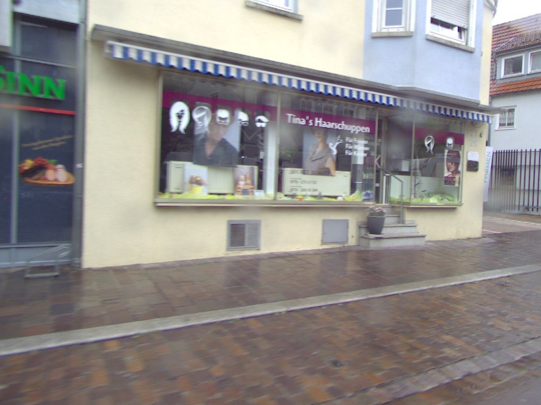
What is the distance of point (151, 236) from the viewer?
6.88 m

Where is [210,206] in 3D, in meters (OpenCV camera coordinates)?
(-1.04, 0.07, 7.34)

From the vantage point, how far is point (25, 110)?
6320 millimetres

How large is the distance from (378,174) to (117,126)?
237 inches

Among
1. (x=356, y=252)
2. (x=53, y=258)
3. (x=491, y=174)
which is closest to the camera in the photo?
(x=53, y=258)

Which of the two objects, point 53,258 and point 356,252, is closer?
point 53,258

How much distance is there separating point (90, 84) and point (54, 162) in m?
1.28

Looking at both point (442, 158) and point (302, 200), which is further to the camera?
point (442, 158)

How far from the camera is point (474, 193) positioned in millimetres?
10716

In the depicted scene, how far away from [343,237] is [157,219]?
3835 millimetres

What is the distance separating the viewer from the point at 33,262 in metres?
6.37

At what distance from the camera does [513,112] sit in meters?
19.3

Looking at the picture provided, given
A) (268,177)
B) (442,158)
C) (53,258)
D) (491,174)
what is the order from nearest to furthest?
(53,258), (268,177), (442,158), (491,174)

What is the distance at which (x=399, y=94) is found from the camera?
8.67m

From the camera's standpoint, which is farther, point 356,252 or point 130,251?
point 356,252

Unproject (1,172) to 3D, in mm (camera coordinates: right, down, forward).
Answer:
(-3836, -420, 6181)

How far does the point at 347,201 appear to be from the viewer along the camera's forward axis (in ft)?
28.5

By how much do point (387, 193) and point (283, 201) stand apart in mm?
3297

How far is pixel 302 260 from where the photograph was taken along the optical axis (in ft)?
27.0

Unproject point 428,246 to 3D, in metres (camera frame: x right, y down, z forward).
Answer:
(3.86, 1.03, 9.96)

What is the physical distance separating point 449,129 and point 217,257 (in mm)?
6450

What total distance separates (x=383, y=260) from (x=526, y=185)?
13.4 meters

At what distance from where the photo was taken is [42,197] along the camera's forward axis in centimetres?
646
